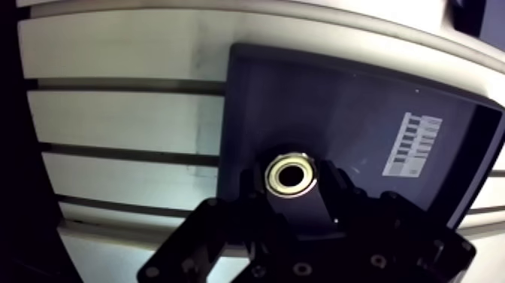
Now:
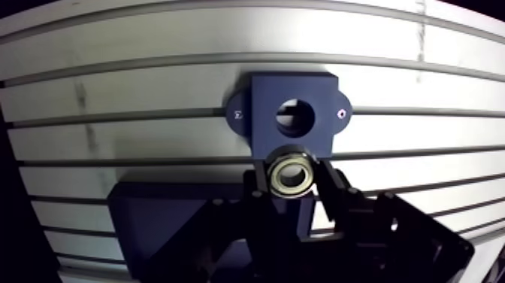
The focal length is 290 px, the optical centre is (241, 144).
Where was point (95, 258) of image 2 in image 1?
[132, 207]
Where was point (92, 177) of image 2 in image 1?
[177, 30]
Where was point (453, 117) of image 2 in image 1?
out of view
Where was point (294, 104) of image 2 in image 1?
out of view
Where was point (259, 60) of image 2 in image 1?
out of view
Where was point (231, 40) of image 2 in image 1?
out of view
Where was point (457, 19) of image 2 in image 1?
out of view
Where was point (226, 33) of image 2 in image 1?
out of view
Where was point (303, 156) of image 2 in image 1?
moved
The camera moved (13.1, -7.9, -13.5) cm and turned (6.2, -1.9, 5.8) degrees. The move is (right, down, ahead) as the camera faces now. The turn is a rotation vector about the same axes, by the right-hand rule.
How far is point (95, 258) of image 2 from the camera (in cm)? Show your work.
In image 1: (132, 207)
Lens distortion: too large to triangulate
Depth ≈ 34.1 cm
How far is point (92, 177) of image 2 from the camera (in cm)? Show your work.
In image 1: (177, 30)
Lens distortion: too large to triangulate
Depth ≈ 28.9 cm
